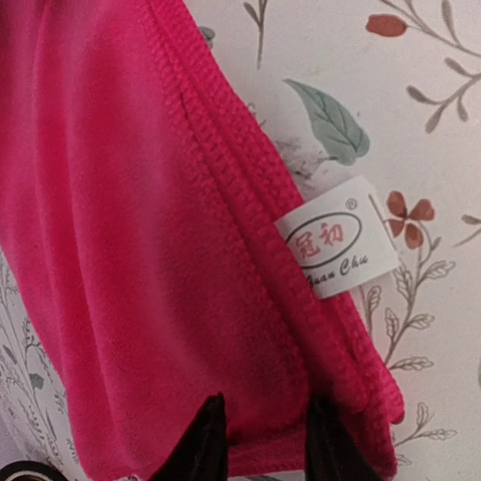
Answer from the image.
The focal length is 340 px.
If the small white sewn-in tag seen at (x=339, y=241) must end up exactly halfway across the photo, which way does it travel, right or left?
left

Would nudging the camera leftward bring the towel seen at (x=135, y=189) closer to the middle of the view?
yes

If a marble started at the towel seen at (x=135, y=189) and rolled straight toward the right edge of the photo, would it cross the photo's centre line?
yes

